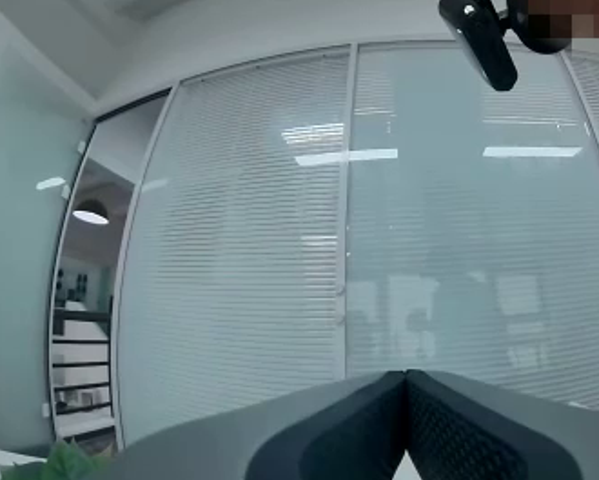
(1) Could you estimate how far pixel x=579, y=351 is from the camera? Round it.
Solution: approximately 53 cm
(2) Tell me the distance from the viewpoint to pixel x=545, y=359. Round it.
Solution: approximately 58 cm
(3) What distance separates pixel x=545, y=359 from pixel x=579, y=351? Round it.
Solution: approximately 14 cm
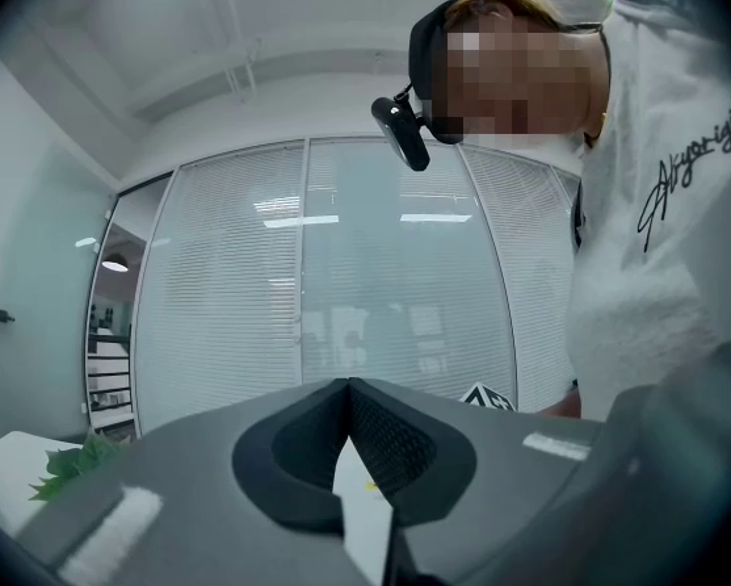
(4) Could you estimate how far pixel x=438, y=245 is from the camera? Round it.
Solution: approximately 100 cm
(5) Tell me the distance from the viewpoint to pixel x=450, y=149. Round it.
Solution: approximately 119 cm
(6) What distance separates pixel x=450, y=149 from pixel x=285, y=224? Round it.
Solution: approximately 128 cm
